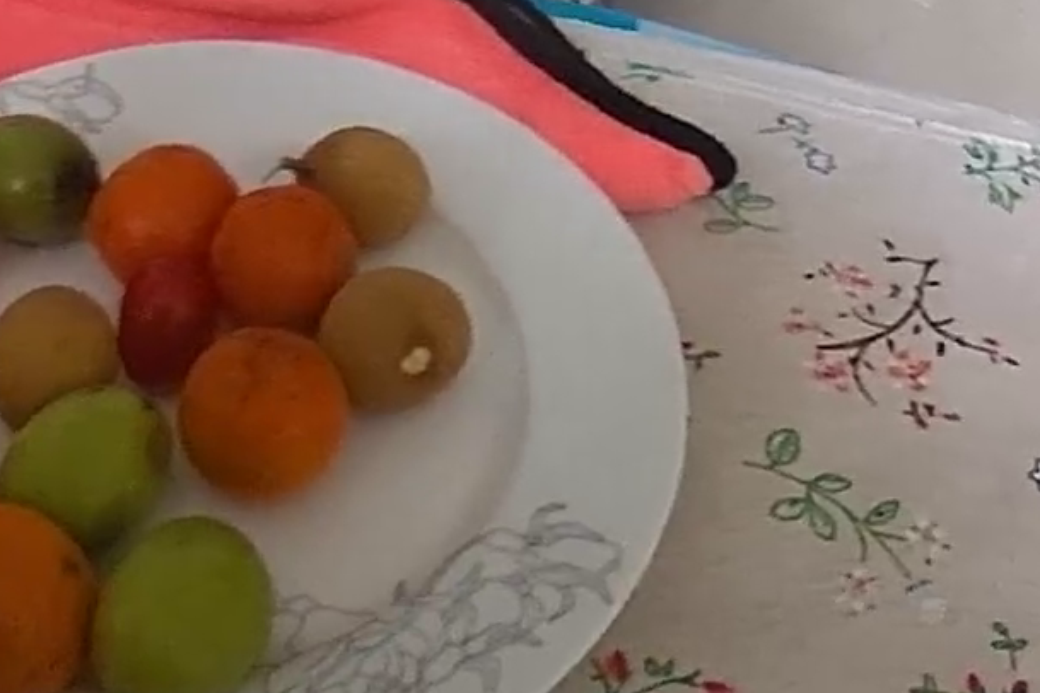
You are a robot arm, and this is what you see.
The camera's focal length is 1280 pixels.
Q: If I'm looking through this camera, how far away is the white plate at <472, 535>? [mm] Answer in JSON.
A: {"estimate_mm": 232}
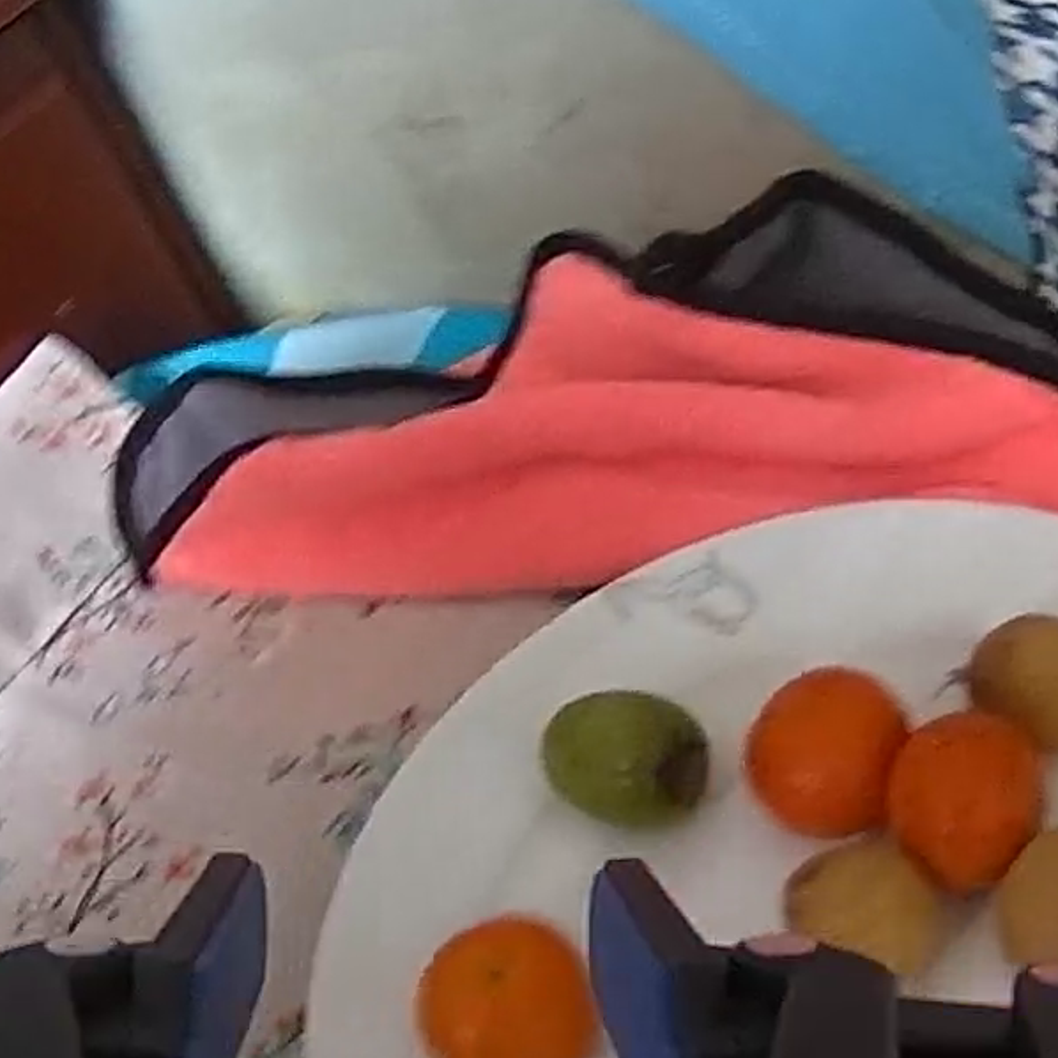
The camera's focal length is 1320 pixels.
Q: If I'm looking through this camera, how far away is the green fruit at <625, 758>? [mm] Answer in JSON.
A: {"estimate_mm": 252}
